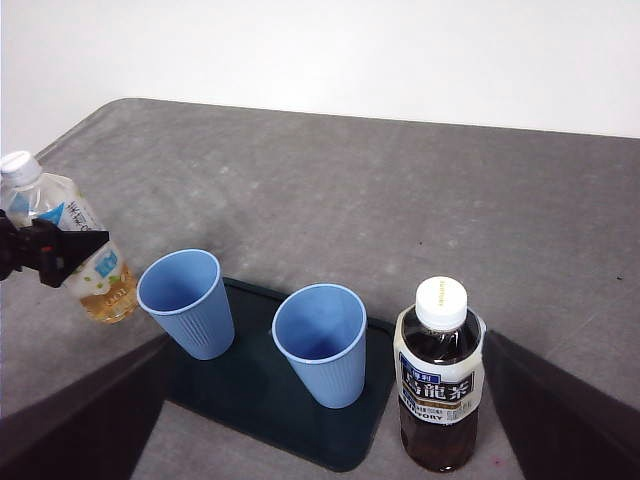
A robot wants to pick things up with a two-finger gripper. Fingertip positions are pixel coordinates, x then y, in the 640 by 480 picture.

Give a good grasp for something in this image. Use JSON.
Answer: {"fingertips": [[275, 351], [370, 325]]}

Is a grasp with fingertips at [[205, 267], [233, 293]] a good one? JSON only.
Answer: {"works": false, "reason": "finger_hits_object"}

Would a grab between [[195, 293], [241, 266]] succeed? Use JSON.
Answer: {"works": true}

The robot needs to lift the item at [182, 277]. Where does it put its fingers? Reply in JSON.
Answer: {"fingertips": [[145, 316], [232, 287]]}

